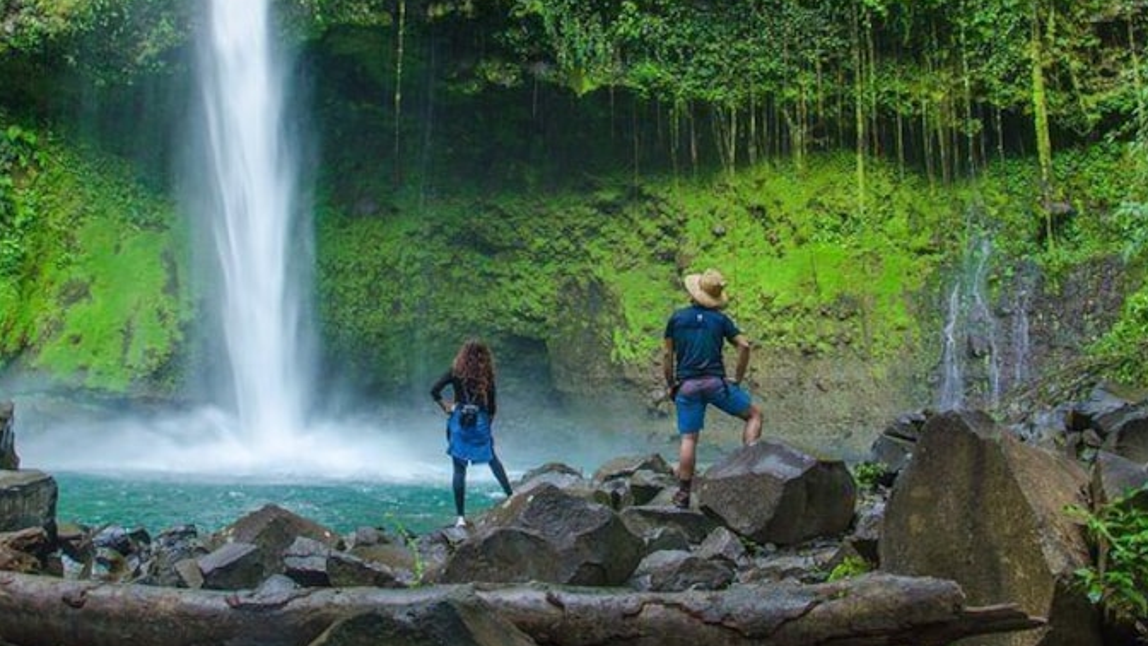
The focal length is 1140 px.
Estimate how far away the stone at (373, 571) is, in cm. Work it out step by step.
Edge pixels: (326, 573), (408, 576)
True span ≈ 32.9 cm
Apparent span = √((408 - 326)² + (576 - 573)²) = 82 px
Distance = focal length × true span / apparent span = 1140 × 32.9 / 82 = 457.4 cm
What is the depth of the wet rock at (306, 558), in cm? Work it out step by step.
Edge pixels: (281, 560), (328, 560)
True span ≈ 19.4 cm
Apparent span = 328 - 281 = 47 px
Distance = focal length × true span / apparent span = 1140 × 19.4 / 47 = 470.6 cm
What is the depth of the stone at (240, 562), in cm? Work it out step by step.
Edge pixels: (199, 570), (273, 562)
True span ≈ 31.5 cm
Apparent span = √((273 - 199)² + (570 - 562)²) = 74 px
Distance = focal length × true span / apparent span = 1140 × 31.5 / 74 = 485.3 cm
